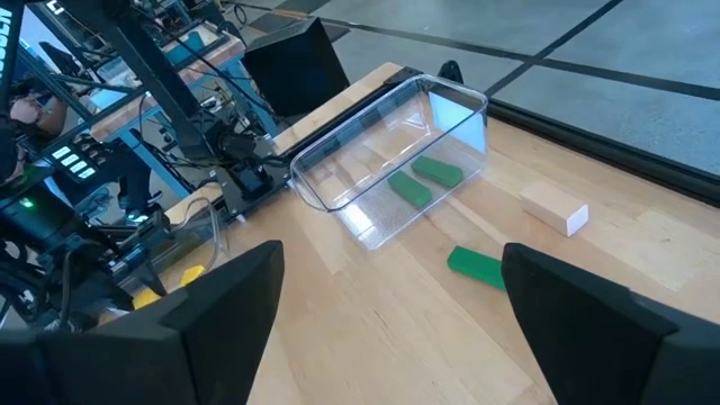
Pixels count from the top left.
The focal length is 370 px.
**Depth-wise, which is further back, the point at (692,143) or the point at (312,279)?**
the point at (692,143)

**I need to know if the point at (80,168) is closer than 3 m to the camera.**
yes

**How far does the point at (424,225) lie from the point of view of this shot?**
around 0.5 m

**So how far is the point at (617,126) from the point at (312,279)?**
around 1.5 m

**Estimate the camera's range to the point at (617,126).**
around 1.4 m

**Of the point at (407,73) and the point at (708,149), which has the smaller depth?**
the point at (407,73)

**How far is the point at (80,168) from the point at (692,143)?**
around 2.4 m

